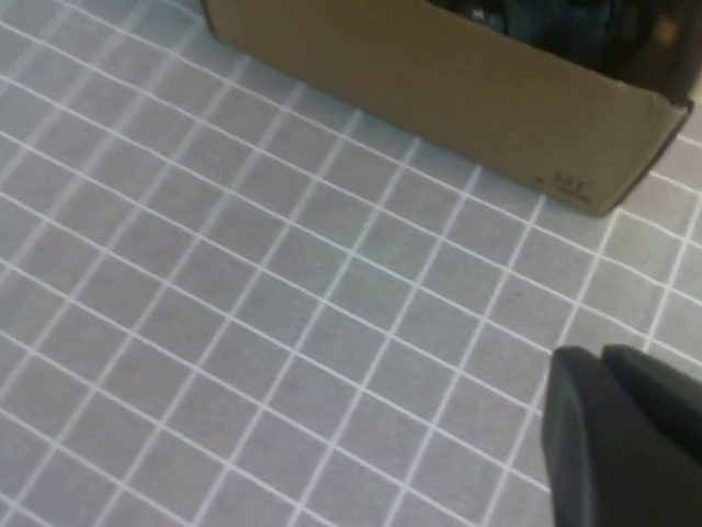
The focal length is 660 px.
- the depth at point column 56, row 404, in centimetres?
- 40.0 centimetres
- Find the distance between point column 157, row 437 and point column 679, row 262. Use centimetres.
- 35.3 centimetres
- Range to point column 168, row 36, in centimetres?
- 50.6 centimetres
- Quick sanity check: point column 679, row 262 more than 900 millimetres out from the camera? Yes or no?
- no
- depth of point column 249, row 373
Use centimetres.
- 40.9 centimetres
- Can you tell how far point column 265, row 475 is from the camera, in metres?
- 0.385 metres
